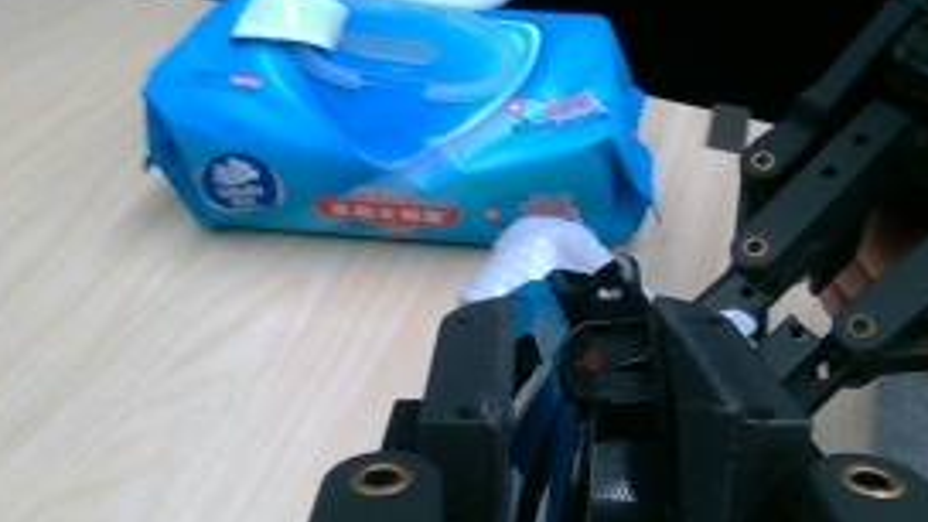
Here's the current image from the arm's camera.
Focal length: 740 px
### What's your best estimate of how long the blue wipes packet near [366, 114] is?
7.8 in

